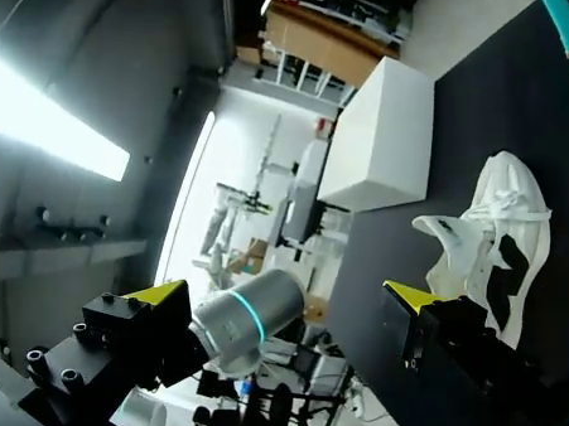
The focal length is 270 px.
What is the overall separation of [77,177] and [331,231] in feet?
9.358

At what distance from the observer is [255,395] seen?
5.291 feet

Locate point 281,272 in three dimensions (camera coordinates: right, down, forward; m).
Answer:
(-0.004, 0.100, 0.440)

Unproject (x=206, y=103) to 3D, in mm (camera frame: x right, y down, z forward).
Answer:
(-1501, -2055, 4631)

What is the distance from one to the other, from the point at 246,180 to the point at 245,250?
120.8 centimetres

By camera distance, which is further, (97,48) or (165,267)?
(165,267)

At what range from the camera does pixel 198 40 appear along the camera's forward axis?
3.754 meters

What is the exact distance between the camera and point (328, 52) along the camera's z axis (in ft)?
9.883

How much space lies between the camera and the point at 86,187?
266.6 cm

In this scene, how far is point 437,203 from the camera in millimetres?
444

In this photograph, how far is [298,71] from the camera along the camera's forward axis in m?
4.359

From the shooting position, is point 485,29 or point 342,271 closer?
point 342,271

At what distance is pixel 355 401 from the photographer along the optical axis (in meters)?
1.539

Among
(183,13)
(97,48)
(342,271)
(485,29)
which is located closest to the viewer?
(342,271)

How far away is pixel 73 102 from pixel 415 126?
2.940 m

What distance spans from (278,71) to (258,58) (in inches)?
19.23

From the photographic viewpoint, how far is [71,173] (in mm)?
2269

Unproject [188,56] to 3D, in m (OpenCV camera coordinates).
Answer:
(-1.767, -2.819, 4.024)

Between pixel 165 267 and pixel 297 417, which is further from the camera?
pixel 165 267

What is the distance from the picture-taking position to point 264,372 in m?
2.358

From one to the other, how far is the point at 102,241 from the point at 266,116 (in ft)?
11.851

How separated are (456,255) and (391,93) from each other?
16.38 inches

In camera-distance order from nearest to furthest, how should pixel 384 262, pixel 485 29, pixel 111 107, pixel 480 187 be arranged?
1. pixel 480 187
2. pixel 384 262
3. pixel 485 29
4. pixel 111 107
